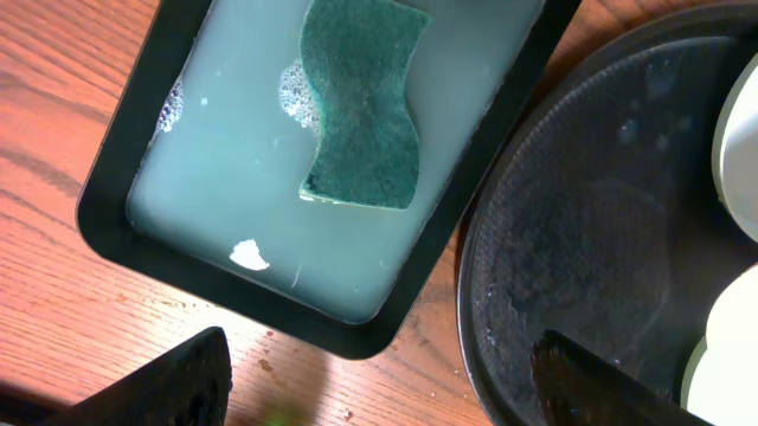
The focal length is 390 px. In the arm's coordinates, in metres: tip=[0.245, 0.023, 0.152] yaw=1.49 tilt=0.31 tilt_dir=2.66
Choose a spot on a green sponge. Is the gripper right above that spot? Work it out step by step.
Green sponge: pixel (361, 33)
Going straight down, the gripper lands at: (350, 223)
Gap right in the image ≈ 0.006 m
Gap up in the image ≈ 0.111 m
Image right, in the arm's axes = (cos(yaw), sin(yaw)) = (cos(1.49), sin(1.49)) = (0.081, 0.997)
Image up, in the arm's axes = (-sin(yaw), cos(yaw)) = (-0.997, 0.081)
Move = gap right · image right + gap up · image up = 0.006 · (0.081, 0.997) + 0.111 · (-0.997, 0.081) = (-0.110, 0.015) m
New position = tip + move = (0.245, 0.023) + (-0.110, 0.015) = (0.135, 0.038) m
Length of the move = √((-0.110)² + 0.015²) = 0.111 m
Lined up (within 0.02 m)? 0.111 ≥ 0.02, so no
